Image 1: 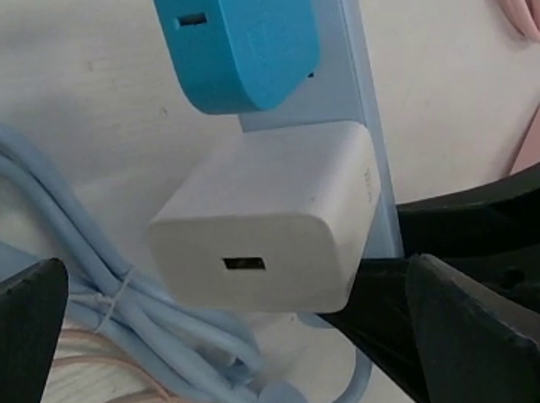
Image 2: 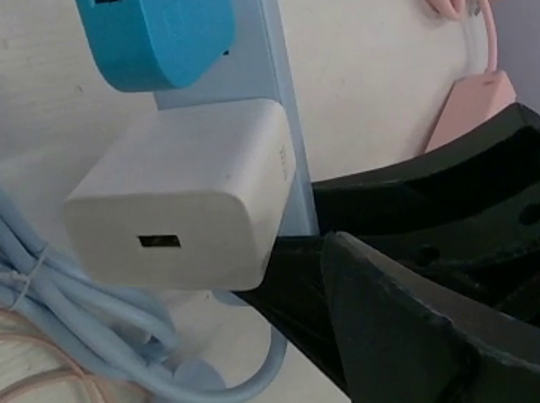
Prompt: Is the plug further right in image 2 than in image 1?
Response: no

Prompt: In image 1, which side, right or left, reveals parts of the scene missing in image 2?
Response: left

